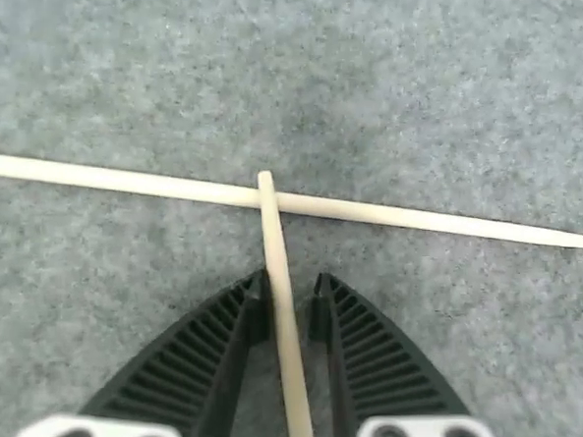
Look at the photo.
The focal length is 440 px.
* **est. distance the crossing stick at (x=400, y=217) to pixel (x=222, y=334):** 6.6 centimeters
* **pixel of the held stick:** (x=269, y=225)
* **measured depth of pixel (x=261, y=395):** 11.3 centimeters
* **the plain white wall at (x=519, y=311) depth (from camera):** can't see any plain white wall
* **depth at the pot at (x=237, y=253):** can't see any pot
